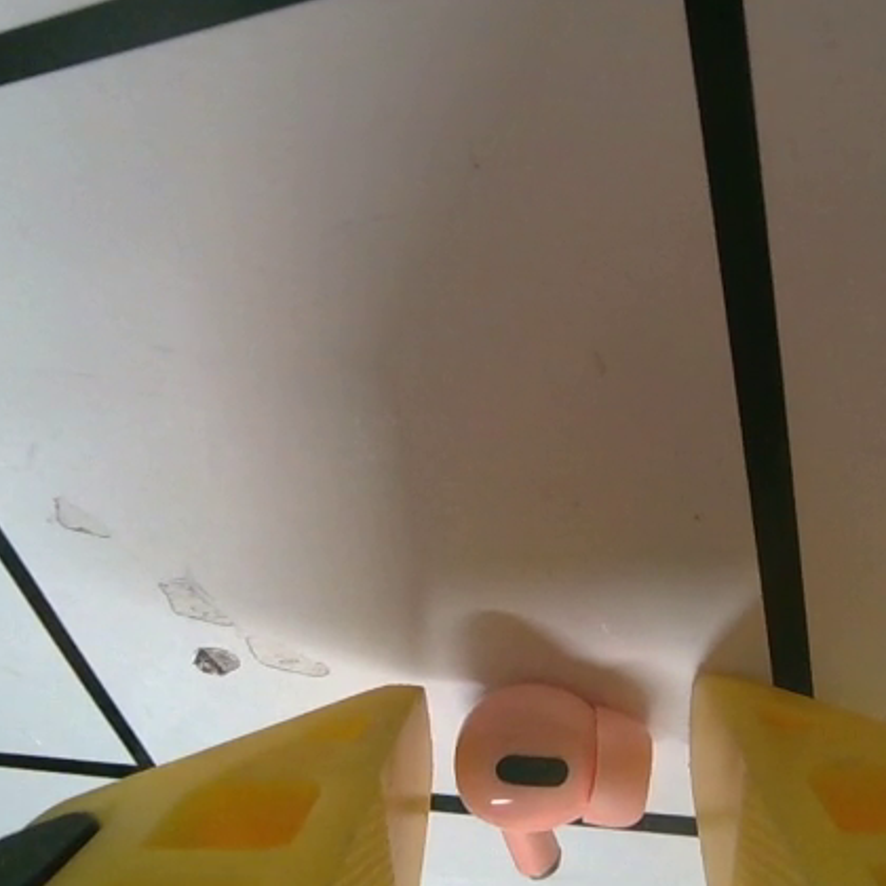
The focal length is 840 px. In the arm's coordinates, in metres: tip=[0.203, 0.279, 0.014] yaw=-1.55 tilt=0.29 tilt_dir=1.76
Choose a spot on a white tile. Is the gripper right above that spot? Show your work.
White tile: pixel (393, 325)
Where the gripper would land: (557, 725)
Offset right in the image ≈ -0.015 m
Offset up in the image ≈ 0.045 m
Image right, in the arm's axes = (cos(yaw), sin(yaw)) = (cos(-1.55), sin(-1.55)) = (0.021, -1.000)
Image up, in the arm's axes = (-sin(yaw), cos(yaw)) = (1.000, 0.021)
Move = offset right × image right + offset up × image up = -0.015 × (0.021, -1.000) + 0.045 × (1.000, 0.021) = (0.045, 0.016) m
Goal = tip + move = (0.203, 0.279) + (0.045, 0.016) = (0.248, 0.295) m
Distance to move = √(0.045² + 0.016²) = 0.048 m
Lined up (within 0.02 m)? 0.048 ≥ 0.02, so no
